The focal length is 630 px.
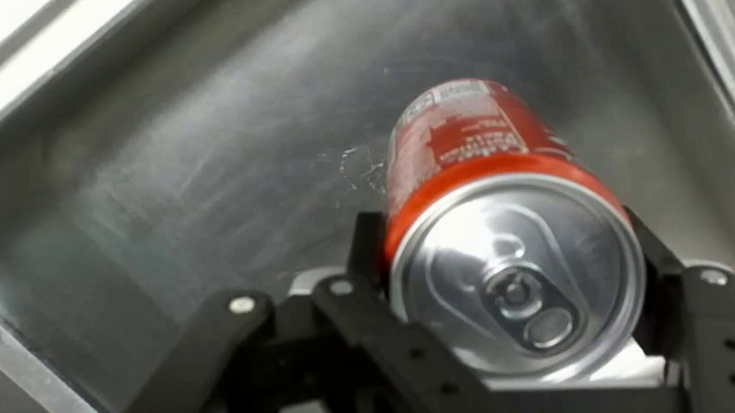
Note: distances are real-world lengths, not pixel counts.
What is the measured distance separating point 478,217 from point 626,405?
48 millimetres

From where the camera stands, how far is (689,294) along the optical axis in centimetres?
12.0

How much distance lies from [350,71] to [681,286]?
30.4cm

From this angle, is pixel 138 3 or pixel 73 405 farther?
pixel 73 405

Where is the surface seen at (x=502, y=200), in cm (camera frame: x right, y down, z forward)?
(2.8, -0.1, 13.0)

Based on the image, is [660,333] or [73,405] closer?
[660,333]

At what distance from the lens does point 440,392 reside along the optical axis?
0.089 m

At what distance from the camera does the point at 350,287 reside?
125 mm

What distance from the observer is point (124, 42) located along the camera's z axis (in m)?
0.301

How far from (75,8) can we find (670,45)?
270 millimetres

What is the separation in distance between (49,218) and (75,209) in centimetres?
2.8

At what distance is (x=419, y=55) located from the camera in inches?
15.62

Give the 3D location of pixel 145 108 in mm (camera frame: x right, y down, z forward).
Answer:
(-144, -64, 408)

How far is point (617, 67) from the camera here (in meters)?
0.388

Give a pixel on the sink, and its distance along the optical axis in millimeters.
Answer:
[234,106], 409 millimeters

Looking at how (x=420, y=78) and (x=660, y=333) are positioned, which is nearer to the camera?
(x=660, y=333)

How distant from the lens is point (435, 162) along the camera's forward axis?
0.473ft

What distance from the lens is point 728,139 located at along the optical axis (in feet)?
0.990
